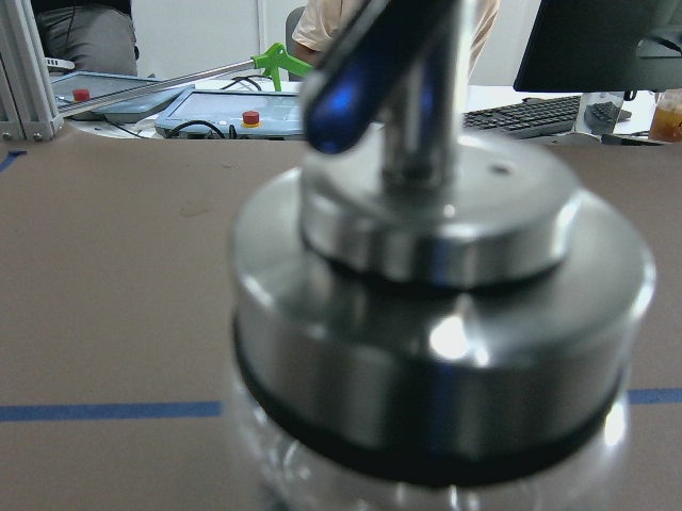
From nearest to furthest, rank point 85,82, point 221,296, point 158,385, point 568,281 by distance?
point 568,281 < point 158,385 < point 221,296 < point 85,82

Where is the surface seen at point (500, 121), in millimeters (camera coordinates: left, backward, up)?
(-304, -949, 255)

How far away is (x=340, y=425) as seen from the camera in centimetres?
18.9

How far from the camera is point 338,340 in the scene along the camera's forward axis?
0.179 m

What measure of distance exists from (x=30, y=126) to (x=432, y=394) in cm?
55.4

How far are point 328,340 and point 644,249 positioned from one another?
333mm

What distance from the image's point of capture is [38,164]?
512mm

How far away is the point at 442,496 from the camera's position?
8.39 inches

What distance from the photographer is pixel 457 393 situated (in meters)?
0.184

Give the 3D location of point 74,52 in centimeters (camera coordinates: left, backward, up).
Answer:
(69.8, -127.9, 52.5)

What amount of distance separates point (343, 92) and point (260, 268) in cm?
9.6

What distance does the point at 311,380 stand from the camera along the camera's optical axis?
18.8 centimetres

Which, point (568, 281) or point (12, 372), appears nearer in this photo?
point (568, 281)

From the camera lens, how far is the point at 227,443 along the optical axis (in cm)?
24.6

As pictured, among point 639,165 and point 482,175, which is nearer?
point 482,175

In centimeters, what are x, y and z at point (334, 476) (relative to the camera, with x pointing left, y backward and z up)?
(0.4, -21.3, -9.7)

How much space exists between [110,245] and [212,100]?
0.657 metres

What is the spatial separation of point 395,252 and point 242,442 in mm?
130

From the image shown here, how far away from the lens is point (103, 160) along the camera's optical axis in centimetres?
52.8

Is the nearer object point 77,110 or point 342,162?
point 342,162

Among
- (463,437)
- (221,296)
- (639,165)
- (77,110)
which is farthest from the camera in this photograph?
(77,110)

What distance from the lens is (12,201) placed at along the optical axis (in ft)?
1.457

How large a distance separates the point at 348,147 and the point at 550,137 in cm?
84.9
